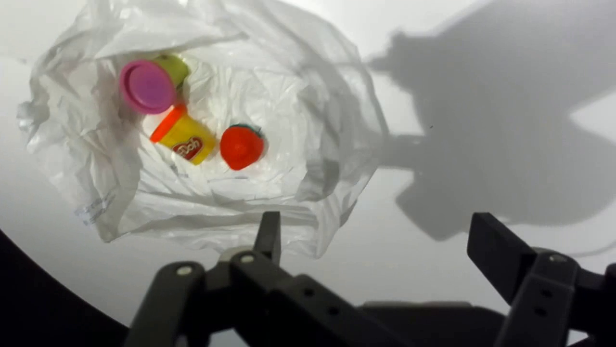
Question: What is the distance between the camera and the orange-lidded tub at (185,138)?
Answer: It's roughly 37.1cm from the lens.

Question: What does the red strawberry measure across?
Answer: Looks like 4.6cm.

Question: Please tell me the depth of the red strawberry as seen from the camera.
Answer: About 37.1cm.

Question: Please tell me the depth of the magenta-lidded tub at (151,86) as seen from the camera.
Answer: Somewhere near 33.1cm.

